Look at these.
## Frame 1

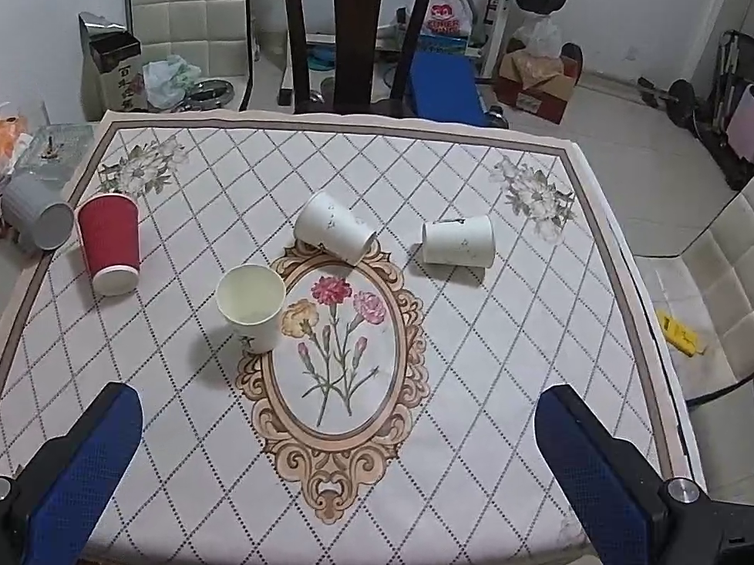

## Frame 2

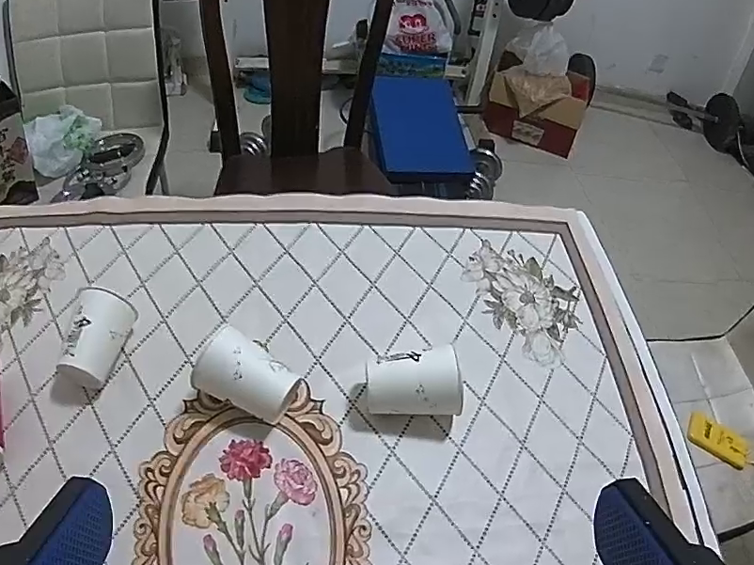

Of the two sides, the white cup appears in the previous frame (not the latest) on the left.
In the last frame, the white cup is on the left.
